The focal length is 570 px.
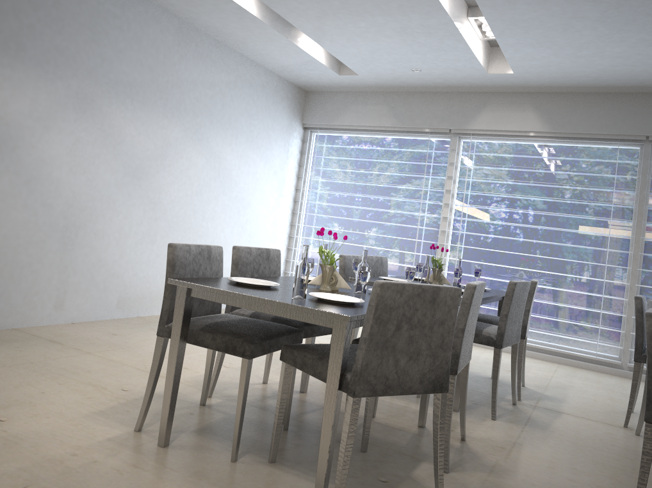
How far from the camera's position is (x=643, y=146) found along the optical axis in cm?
505

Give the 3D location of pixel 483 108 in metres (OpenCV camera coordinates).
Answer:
(1.58, -1.36, 5.59)

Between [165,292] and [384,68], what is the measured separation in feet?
11.9

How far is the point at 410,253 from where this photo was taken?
605cm

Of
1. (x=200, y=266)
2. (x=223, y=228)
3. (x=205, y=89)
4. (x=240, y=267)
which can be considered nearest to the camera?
(x=200, y=266)

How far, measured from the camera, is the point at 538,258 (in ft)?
17.9

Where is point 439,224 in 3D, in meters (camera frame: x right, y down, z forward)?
(1.19, -0.20, 5.92)

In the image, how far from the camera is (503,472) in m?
2.43

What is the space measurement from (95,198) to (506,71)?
3.59 m

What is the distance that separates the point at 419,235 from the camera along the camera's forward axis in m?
6.01

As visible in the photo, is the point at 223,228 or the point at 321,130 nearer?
the point at 223,228

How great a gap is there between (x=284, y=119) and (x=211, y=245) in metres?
3.85

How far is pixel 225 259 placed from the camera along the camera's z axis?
5.62 m

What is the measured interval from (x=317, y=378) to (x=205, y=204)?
3.51m

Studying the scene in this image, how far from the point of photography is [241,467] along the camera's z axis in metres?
2.13

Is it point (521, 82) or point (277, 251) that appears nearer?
point (277, 251)

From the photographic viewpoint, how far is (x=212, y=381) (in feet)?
9.43

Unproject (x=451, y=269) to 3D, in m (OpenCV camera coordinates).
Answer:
(1.28, 0.26, 5.85)

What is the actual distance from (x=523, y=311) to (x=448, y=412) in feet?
4.43

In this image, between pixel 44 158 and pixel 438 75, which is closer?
pixel 44 158

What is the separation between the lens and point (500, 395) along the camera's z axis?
12.2 feet

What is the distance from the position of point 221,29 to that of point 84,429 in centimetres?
356

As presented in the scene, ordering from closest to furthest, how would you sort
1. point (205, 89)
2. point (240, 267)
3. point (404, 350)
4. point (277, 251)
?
point (404, 350) → point (240, 267) → point (277, 251) → point (205, 89)
